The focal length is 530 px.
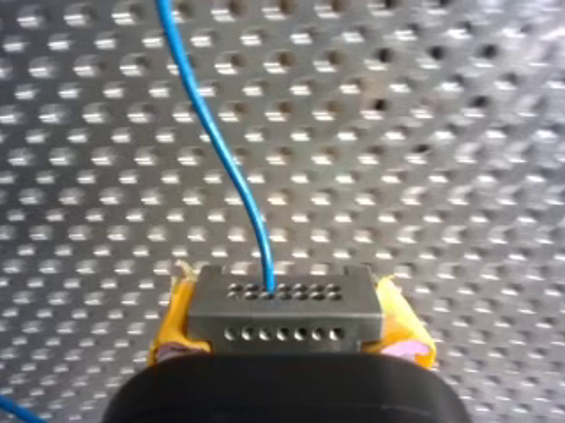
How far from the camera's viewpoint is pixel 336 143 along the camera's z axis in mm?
229

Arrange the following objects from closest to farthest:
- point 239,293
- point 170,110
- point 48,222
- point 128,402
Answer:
point 128,402 < point 239,293 < point 170,110 < point 48,222

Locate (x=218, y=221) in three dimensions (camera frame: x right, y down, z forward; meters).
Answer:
(-0.031, 0.005, 0.251)

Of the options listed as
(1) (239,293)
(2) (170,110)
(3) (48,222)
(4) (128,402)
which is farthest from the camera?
(3) (48,222)

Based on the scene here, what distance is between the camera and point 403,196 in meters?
0.238

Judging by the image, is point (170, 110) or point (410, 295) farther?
point (410, 295)

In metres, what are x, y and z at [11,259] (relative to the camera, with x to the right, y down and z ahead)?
(-0.139, 0.025, 0.271)

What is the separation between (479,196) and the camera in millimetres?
235

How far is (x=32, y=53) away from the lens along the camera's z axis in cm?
22.2

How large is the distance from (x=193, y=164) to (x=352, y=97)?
7.6 centimetres

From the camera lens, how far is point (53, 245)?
26.5 cm

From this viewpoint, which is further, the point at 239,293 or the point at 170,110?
the point at 170,110

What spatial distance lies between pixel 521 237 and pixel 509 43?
8.7 centimetres

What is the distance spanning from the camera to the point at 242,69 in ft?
0.716

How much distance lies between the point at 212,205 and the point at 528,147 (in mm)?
139

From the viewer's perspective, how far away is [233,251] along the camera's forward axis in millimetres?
258

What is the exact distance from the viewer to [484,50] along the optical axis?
207mm

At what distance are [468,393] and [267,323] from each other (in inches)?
8.67

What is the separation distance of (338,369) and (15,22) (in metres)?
0.205

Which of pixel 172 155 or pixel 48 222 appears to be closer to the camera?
pixel 172 155

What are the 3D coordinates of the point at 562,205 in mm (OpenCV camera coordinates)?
(122, -3, 234)

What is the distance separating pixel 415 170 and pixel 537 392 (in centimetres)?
14.9

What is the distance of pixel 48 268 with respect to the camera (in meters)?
0.273
